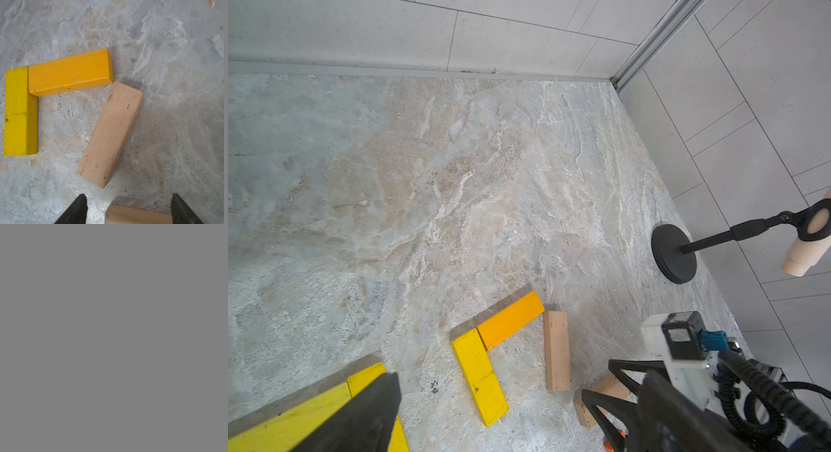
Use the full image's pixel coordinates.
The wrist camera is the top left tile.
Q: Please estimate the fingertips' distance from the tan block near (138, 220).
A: 3.4 centimeters
